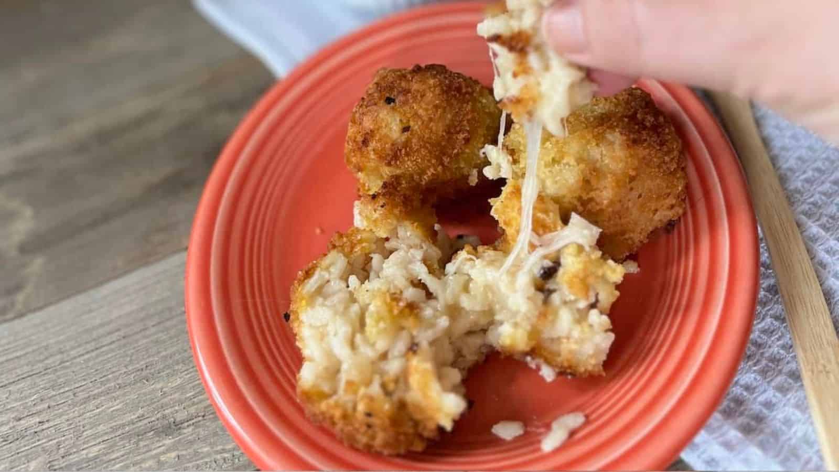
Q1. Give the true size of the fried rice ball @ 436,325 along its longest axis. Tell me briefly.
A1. Approximately 0.090 m.

